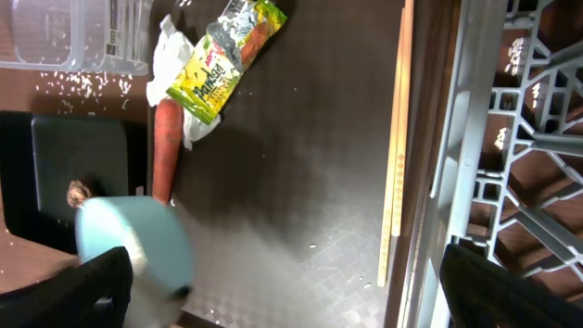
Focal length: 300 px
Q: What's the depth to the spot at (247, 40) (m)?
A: 0.256 meters
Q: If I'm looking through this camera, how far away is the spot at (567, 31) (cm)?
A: 20.7 centimeters
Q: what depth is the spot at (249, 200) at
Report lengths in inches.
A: 12.6 inches
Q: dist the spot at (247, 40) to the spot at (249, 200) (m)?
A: 0.159 meters
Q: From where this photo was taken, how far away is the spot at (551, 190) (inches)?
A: 8.7 inches
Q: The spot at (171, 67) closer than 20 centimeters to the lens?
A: no
